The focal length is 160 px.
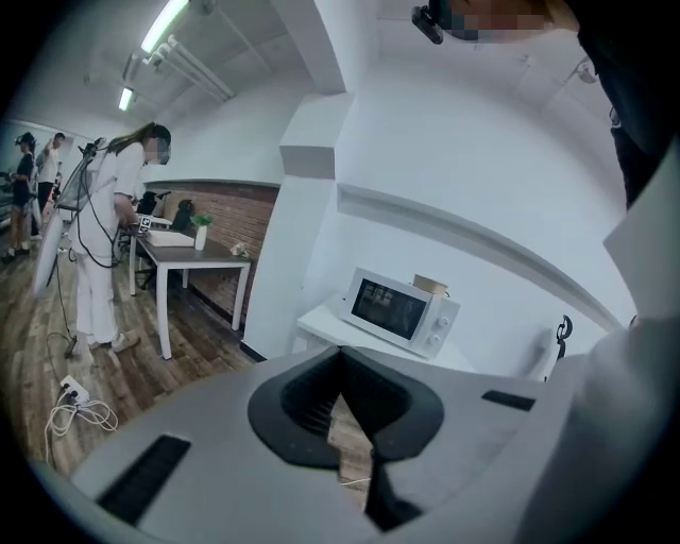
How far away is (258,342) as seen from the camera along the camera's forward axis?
45.18 inches

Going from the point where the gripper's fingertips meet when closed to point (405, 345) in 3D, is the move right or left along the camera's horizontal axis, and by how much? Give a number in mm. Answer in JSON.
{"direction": "right", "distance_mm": 255}

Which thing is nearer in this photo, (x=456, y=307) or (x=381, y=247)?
(x=456, y=307)

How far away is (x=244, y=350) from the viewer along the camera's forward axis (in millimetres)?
1187

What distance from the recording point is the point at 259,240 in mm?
1358

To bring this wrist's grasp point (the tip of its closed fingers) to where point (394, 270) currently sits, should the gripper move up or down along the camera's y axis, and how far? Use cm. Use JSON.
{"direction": "up", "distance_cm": 4.9}

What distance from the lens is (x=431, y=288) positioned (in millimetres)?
547

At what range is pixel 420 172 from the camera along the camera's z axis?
0.839 m

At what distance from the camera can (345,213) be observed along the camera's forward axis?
3.695 feet

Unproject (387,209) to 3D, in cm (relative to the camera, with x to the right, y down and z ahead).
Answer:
(33.8, -41.9, 105.1)

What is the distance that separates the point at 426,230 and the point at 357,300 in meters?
0.726

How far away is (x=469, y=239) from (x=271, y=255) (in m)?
1.385

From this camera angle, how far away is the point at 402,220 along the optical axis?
1.028m

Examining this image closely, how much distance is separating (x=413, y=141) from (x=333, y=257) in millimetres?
983

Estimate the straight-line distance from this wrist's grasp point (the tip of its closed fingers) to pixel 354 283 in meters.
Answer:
0.566

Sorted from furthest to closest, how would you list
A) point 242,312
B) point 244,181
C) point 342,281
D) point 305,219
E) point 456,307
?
1. point 242,312
2. point 244,181
3. point 342,281
4. point 305,219
5. point 456,307

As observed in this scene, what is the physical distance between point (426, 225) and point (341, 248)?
61.2cm

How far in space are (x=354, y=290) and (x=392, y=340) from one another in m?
0.259

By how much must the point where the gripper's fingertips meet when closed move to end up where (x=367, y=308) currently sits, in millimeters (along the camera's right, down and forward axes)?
(110, 109, 539)

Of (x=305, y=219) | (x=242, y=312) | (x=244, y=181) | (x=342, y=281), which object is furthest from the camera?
(x=242, y=312)

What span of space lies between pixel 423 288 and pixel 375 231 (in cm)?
61.8

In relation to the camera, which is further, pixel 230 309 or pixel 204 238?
pixel 230 309

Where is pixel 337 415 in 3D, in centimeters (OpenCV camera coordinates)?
(-0.9, 102.4, 88.9)

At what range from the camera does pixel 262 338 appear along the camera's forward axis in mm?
1134

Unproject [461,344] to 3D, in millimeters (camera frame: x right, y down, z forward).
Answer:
(886, 542, 925)

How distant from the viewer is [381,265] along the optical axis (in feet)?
3.510

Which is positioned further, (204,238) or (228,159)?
(228,159)
